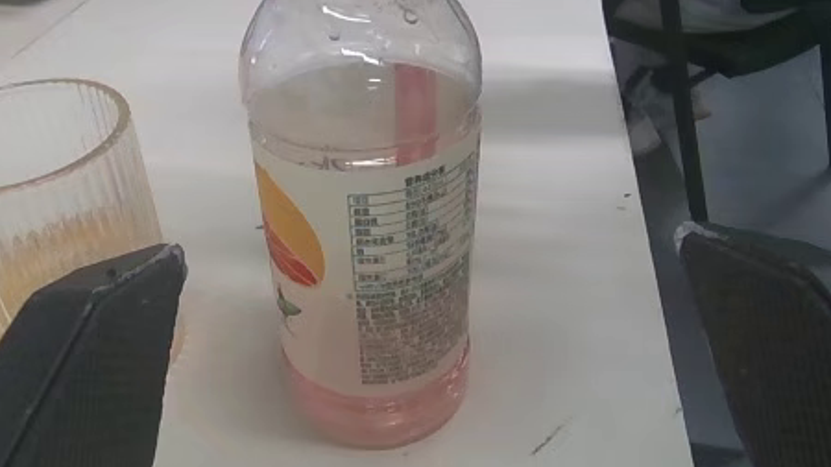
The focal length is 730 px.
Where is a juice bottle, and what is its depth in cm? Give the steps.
Position in the image: (359, 72)
Edges: (244, 97), (477, 97)
Span in the image = 477 - 244 = 233 px
True span ≈ 5.8 cm
Distance = focal length · true span / span in the image = 730 · 5.8 / 233 = 18.2 cm
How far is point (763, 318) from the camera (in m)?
0.079
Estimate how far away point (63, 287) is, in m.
0.078
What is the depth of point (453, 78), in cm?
17.5
